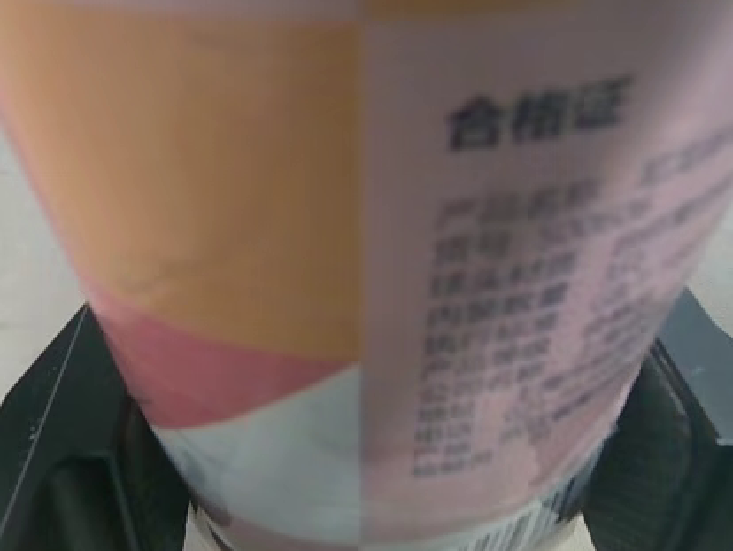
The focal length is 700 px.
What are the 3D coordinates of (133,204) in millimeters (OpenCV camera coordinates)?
(-17, -5, 50)

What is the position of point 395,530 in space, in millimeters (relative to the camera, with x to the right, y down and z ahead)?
(2, 21, 60)

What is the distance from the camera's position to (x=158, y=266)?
53 millimetres

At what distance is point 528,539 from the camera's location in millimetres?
71

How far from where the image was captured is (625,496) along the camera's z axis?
70 mm

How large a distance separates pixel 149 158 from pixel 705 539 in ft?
0.187

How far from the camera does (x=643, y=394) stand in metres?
0.066

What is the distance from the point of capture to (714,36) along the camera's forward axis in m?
0.044

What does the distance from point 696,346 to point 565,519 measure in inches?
0.89

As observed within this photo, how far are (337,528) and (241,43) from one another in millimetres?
41

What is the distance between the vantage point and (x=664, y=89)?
0.045 metres

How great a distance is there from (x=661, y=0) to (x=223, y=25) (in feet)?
0.082

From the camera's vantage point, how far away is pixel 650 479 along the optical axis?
66 mm

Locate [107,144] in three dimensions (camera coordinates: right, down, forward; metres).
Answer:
(-0.018, -0.009, 0.047)

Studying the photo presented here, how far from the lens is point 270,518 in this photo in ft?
0.203

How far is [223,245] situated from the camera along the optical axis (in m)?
0.049

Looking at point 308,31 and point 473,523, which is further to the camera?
point 473,523

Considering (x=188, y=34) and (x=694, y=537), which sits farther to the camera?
(x=694, y=537)

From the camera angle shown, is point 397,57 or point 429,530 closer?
point 397,57
